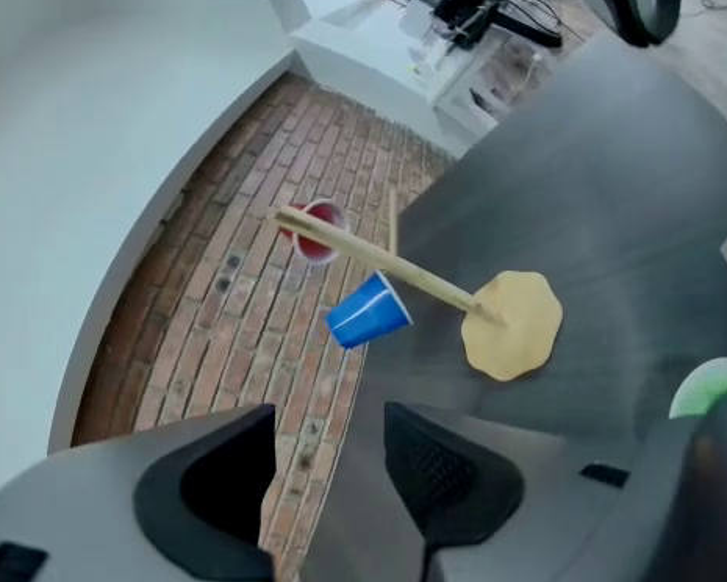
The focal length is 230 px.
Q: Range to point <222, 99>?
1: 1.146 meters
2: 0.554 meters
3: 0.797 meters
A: 2
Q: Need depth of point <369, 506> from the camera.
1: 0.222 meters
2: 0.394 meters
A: 2
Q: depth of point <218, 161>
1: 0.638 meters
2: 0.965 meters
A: 1
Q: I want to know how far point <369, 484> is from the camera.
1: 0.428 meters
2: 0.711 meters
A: 1
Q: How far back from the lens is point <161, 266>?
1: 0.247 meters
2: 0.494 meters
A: 2
